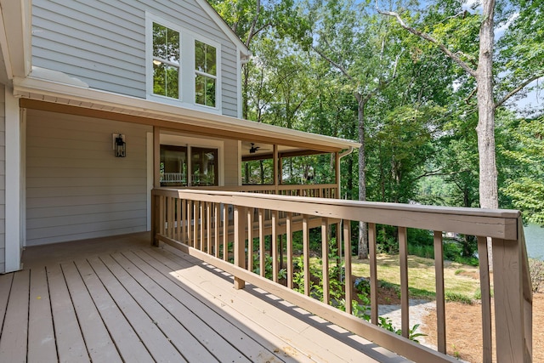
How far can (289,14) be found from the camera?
11656mm

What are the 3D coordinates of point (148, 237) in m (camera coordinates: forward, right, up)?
(5.14, -2.37, -1.07)

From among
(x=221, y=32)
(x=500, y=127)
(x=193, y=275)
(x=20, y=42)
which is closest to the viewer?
(x=20, y=42)

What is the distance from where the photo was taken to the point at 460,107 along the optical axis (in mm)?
12633

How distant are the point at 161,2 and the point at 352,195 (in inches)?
534

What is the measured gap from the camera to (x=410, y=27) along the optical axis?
439 inches

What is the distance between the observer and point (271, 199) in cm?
232

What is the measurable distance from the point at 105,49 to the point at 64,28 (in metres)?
0.68

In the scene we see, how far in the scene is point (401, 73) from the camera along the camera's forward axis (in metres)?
14.6

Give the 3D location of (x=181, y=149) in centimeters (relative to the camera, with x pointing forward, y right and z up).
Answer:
(652, -220, 78)

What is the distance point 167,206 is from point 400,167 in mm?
14619

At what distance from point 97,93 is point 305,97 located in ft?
45.7

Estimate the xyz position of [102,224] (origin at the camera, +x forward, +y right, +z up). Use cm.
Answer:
(518, -327, -82)

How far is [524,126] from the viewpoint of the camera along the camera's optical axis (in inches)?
421

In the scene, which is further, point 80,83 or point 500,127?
point 500,127

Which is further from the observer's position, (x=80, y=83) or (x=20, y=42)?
(x=80, y=83)

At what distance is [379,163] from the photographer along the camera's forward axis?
15633 mm

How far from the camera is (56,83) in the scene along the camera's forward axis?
314cm

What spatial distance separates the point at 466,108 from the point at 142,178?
13558 millimetres

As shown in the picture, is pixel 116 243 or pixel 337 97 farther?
pixel 337 97

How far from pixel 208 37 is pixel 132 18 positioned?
1814 mm

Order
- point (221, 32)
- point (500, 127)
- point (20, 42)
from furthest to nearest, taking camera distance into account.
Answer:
point (500, 127), point (221, 32), point (20, 42)

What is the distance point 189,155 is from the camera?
21.6ft
